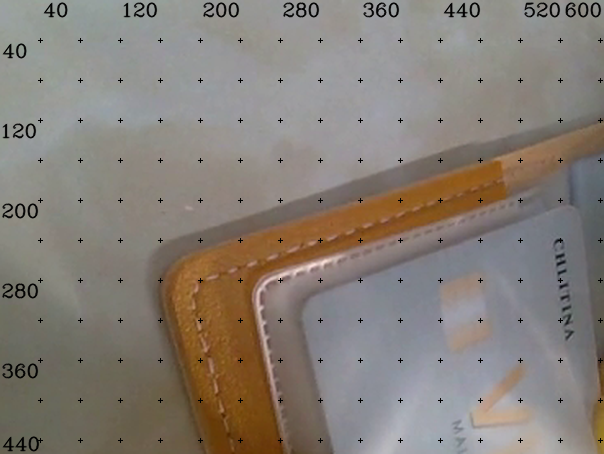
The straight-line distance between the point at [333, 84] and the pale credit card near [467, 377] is 48 mm.
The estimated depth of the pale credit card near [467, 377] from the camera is 97 mm.
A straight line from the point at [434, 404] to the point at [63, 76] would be 66 mm long.
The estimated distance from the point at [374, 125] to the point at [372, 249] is 19 mm.
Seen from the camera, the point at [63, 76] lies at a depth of 73 mm.
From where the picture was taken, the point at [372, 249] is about 91 mm away.
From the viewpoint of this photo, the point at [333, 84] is 92 mm away.
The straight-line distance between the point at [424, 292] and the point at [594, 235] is 44 mm.
